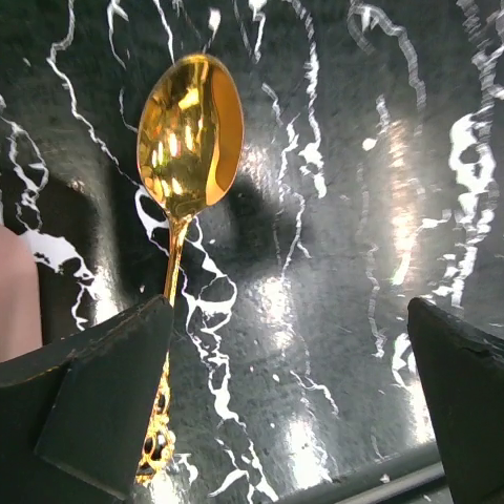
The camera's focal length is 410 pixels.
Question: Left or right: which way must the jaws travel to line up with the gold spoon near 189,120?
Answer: left

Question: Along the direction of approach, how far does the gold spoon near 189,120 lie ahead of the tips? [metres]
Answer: around 0.054m

